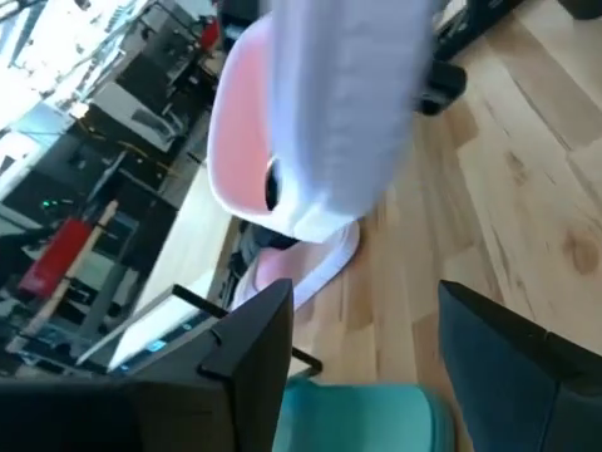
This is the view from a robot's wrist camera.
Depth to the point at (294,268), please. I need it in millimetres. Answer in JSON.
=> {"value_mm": 545}
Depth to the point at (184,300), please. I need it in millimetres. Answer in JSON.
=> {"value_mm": 371}
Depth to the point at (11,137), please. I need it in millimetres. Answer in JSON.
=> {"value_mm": 3954}
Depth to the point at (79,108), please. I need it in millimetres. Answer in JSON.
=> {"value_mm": 4308}
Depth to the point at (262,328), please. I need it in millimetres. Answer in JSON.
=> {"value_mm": 75}
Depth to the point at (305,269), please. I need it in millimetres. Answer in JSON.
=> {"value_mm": 521}
